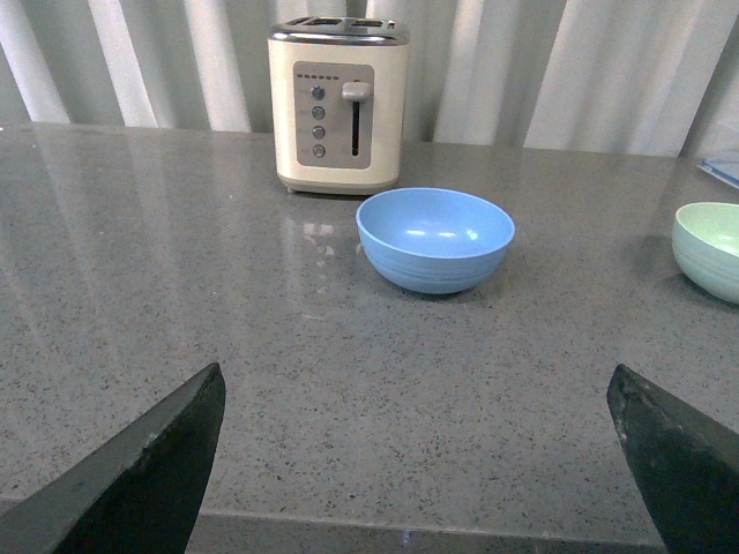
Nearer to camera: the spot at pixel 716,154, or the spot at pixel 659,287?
The spot at pixel 659,287.
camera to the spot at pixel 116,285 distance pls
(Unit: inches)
15.4 inches.
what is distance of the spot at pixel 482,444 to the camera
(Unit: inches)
10.5 inches.
